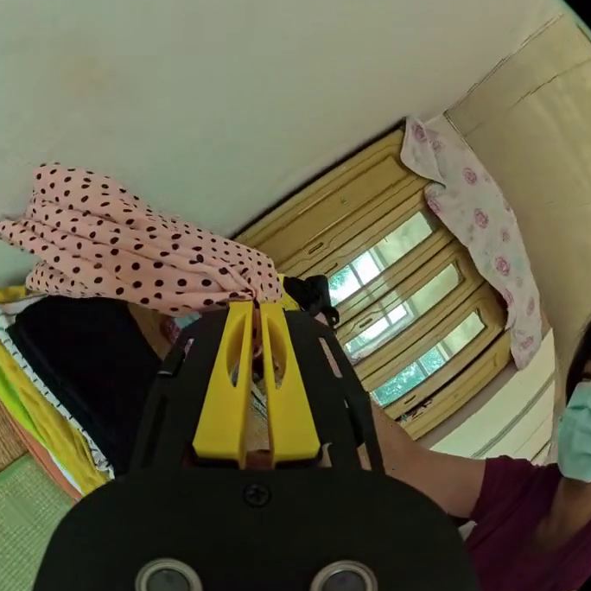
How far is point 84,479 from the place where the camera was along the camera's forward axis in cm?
27.8

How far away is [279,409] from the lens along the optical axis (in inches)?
2.81

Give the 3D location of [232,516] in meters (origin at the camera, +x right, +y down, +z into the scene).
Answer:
(-0.012, 0.049, 0.039)

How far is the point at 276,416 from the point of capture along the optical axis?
0.227 feet

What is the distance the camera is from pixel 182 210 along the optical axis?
3.368ft

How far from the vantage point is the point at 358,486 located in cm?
4.8

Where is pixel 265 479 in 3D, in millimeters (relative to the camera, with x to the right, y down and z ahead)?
(-6, 44, 47)

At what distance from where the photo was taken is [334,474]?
50 mm

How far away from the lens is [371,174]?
1692 millimetres

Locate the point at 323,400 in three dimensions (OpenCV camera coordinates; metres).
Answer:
(0.010, 0.034, 0.076)

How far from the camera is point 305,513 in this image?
0.041 metres

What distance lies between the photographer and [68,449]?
0.920 ft

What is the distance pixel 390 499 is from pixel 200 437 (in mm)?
55
